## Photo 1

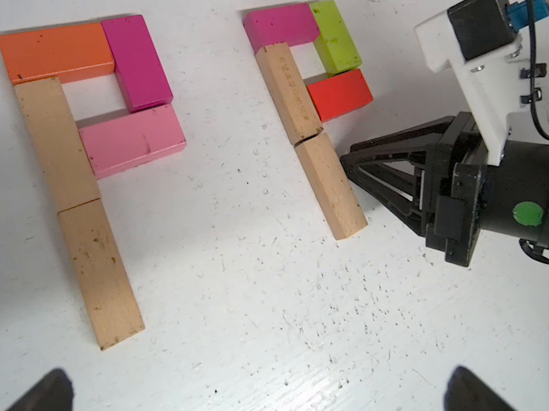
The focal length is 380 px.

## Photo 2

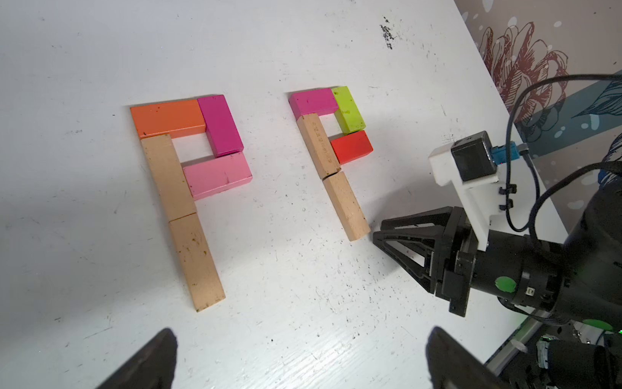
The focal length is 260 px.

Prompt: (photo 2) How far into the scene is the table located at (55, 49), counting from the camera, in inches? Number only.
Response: 8.8

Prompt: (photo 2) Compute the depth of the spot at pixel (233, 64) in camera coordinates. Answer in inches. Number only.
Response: 11.9

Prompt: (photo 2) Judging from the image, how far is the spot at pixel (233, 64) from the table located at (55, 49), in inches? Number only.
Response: 6.4

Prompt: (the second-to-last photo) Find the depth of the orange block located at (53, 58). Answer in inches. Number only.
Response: 8.6

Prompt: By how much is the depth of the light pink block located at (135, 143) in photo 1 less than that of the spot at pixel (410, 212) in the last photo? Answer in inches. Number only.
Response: 5.1

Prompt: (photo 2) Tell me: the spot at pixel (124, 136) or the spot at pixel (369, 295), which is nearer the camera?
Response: spot at pixel (124, 136)

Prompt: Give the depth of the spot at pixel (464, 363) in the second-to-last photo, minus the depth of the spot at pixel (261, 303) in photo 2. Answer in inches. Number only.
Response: 3.6

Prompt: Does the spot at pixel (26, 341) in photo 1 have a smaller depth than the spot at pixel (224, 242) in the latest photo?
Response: Yes.

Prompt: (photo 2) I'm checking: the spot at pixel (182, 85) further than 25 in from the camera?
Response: No.

